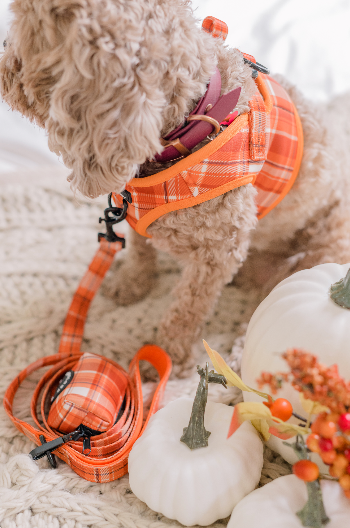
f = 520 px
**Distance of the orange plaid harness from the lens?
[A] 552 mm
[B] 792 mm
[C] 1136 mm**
[A]

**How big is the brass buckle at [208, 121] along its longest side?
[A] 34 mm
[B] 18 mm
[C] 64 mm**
[A]

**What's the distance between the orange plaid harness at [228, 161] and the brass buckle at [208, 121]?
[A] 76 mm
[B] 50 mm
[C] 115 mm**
[B]

